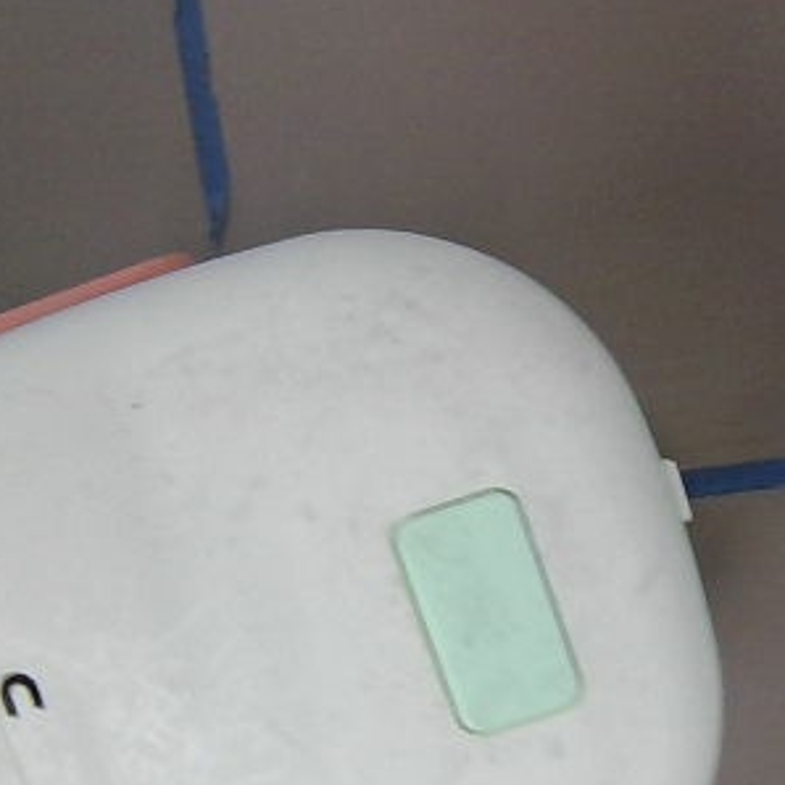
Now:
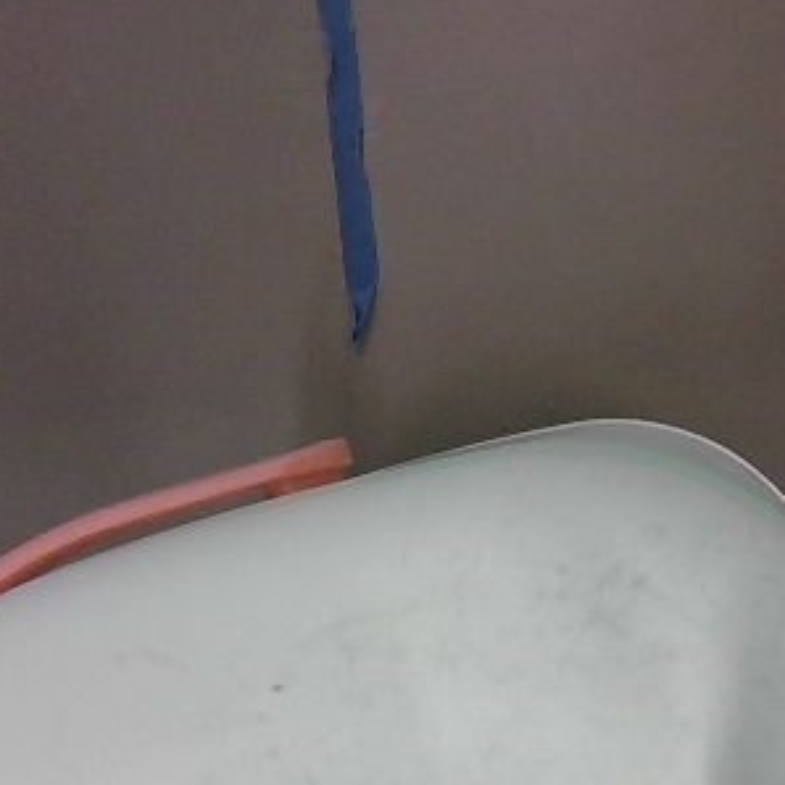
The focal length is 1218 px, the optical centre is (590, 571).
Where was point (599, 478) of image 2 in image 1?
[380, 238]
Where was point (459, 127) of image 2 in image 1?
[294, 56]
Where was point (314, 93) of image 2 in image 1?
[166, 33]
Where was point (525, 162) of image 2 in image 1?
[353, 82]
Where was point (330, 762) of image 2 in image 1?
[182, 462]
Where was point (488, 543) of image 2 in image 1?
[295, 285]
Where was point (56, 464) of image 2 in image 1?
out of view
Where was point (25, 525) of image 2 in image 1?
out of view
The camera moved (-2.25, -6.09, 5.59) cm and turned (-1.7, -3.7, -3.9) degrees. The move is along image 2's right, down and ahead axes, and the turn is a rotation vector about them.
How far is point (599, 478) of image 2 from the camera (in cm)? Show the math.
In image 1: (380, 238)
Lens distortion: small
Corrected for the turn = (380, 238) rotated by (1.7, 3.7, 3.9) degrees = (483, 191)
Shift in y = 191 - 478 = -287 px
Pixels from centre = 191 - 571 = -380 px
Depth = (focal length · move down - pixels from centre · move ahead) / shift = (1218 · (-6.09) - (-380) · 5.59) / (-287) = (-7417.62 - (-2124.2)) / (-287) = -5293.42 / (-287) = 18.4 cm
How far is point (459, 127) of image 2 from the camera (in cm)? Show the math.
In image 1: (294, 56)
Lens distortion: small
Corrected for the turn = (294, 56) rotated by (1.7, 3.7, 3.9) degrees = (409, 3)
Shift in y = 3 - 127 = -124 px
Pixels from centre = 3 - 571 = -568 px
Depth = (focal length · move down - pixels from centre · move ahead) / shift = (1218 · (-6.09) - (-568) · 5.59) / (-124) = (-7417.62 - (-3175.12)) / (-124) = -4242.5 / (-124) = 34.2 cm
